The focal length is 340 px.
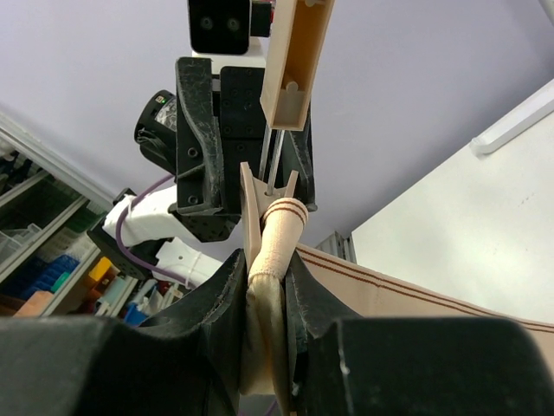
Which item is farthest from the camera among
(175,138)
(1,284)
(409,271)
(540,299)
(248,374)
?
(1,284)

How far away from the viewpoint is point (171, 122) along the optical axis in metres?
0.296

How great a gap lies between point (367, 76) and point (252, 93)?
0.471 m

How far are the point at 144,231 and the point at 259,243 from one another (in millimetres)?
389

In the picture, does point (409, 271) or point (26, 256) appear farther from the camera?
point (26, 256)

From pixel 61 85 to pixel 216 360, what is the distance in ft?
2.630

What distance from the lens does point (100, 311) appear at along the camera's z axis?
1.755 metres

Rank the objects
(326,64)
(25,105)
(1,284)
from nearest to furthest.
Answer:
(326,64), (25,105), (1,284)

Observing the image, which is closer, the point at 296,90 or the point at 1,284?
the point at 296,90

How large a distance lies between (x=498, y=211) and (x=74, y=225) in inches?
86.74

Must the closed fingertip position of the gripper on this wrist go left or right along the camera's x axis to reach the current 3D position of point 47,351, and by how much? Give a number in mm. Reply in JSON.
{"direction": "left", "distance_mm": 17}

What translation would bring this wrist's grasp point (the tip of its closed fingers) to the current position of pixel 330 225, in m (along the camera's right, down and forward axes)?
(0.127, 0.017, 0.667)

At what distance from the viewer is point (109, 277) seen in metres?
1.950

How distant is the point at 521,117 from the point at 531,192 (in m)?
0.158

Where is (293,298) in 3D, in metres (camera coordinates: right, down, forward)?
(0.004, 0.023, 0.090)

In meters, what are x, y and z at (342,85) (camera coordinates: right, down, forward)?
(0.120, -0.236, 0.645)

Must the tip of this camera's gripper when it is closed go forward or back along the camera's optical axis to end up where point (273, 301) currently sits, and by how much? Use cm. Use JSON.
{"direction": "back", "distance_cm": 4.1}

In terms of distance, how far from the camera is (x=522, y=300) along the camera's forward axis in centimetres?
39.0

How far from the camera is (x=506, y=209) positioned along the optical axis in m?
0.487

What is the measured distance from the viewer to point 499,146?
0.573m

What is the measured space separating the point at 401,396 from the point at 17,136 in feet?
3.034

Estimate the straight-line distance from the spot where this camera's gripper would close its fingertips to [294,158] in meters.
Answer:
0.051

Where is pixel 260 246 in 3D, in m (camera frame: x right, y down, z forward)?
(-0.007, 0.013, 0.125)

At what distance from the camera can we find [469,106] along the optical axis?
2.116ft

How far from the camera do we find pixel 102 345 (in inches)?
1.27

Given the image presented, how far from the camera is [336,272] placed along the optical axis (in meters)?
0.167

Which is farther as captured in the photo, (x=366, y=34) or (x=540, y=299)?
(x=366, y=34)
